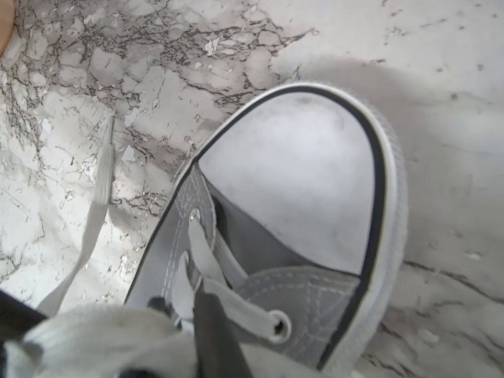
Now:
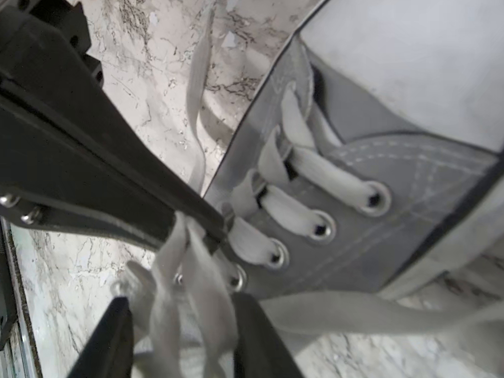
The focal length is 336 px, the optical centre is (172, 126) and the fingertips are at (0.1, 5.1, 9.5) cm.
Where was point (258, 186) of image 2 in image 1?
[174, 319]
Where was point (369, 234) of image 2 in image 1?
[279, 361]
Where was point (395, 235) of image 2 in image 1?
[298, 358]
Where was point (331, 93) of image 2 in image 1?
[231, 224]
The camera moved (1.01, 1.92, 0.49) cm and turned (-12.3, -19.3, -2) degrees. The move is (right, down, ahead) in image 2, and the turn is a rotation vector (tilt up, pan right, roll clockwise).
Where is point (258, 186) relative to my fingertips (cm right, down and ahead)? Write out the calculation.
Same point in image 1: (174, 319)
Lens distortion: small, but non-square pixels can throw off triangulation
Depth ≈ 11.5 cm
Right of the camera ≈ 2.9 cm
Down from the camera ≈ 1.9 cm
From the fingertips = (right, down, depth) - fingertips = (2.9, 1.9, 11.5) - (0.1, 5.1, 9.5) = (2.8, -3.2, 2.0) cm
Between the fingers? no
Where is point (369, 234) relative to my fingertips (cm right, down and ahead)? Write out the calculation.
Same point in image 1: (279, 361)
Lens distortion: small, but non-square pixels can throw off triangulation
Depth ≈ 9.5 cm
Right of the camera ≈ 5.6 cm
Down from the camera ≈ 2.8 cm
From the fingertips = (right, down, depth) - fingertips = (5.6, 2.8, 9.5) - (0.1, 5.1, 9.5) = (5.5, -2.3, 0.0) cm
Between the fingers? no
